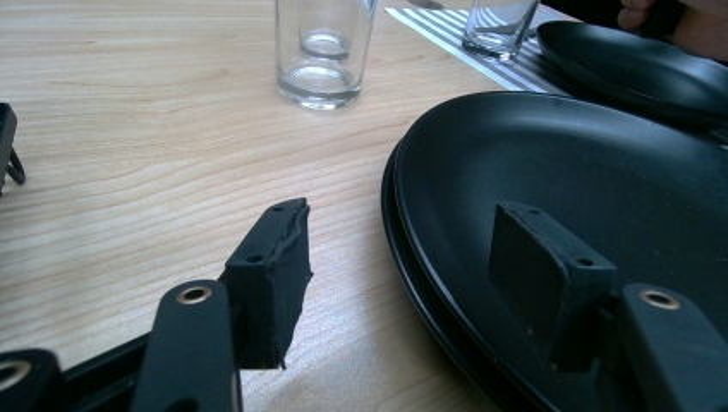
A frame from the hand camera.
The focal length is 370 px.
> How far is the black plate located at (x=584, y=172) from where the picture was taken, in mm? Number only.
201
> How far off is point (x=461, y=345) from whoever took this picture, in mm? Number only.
101
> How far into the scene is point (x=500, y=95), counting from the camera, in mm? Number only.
211
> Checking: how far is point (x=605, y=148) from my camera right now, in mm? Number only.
216
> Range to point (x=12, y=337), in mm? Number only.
113
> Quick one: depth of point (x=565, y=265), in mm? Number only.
69
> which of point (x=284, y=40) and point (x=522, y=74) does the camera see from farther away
point (x=522, y=74)
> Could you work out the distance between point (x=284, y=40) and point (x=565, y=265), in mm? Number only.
204
